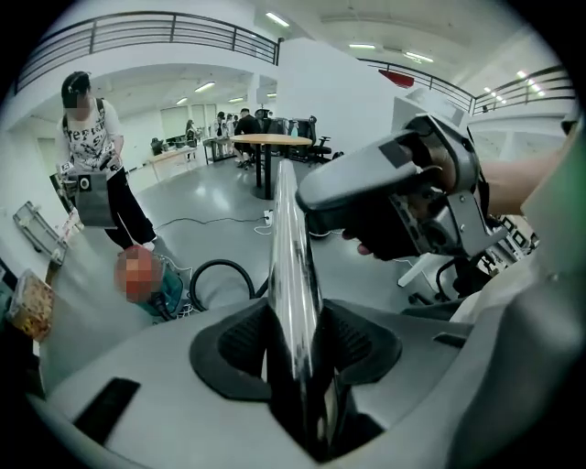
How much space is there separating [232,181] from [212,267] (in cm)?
170.2

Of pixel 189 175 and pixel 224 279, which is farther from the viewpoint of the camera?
pixel 189 175

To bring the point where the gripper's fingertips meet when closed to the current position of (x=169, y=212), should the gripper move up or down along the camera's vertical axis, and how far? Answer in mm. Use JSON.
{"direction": "up", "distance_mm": 295}

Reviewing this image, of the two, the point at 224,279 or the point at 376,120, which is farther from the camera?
the point at 376,120

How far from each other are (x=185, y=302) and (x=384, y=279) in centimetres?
151.2

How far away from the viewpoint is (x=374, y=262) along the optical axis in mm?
1172

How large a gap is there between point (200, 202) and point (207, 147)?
2.647m

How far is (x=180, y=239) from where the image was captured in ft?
3.776

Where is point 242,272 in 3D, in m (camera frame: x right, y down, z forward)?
(-0.337, 0.274, 0.874)

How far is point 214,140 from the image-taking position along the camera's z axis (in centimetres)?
283.5

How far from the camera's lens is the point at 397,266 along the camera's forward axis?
115.4 centimetres

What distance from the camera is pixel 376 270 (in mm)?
1105

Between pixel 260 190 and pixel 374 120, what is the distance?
3.263 m

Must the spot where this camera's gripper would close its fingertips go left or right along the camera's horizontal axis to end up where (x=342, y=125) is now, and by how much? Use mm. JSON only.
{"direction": "right", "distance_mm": 1278}

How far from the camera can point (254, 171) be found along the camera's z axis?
262.1cm

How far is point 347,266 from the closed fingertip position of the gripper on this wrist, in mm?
1140

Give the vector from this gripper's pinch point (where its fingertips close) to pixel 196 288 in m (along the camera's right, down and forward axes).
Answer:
(-0.702, 0.355, 0.731)

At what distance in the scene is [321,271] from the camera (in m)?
1.067

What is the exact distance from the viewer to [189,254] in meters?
1.046

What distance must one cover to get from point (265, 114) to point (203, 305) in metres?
2.939

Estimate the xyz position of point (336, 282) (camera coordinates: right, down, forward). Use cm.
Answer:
(33.5, 39.2, 99.9)

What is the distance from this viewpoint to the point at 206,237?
1.209 meters

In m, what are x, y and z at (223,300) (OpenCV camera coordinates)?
(-0.459, 0.464, 0.813)

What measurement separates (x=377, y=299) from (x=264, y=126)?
3.178m

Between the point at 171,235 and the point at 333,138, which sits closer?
the point at 171,235

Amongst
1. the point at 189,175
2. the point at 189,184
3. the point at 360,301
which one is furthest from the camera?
the point at 189,175

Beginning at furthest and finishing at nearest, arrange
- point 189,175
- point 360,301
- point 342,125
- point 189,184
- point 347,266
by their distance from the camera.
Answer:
point 342,125 → point 189,175 → point 189,184 → point 347,266 → point 360,301
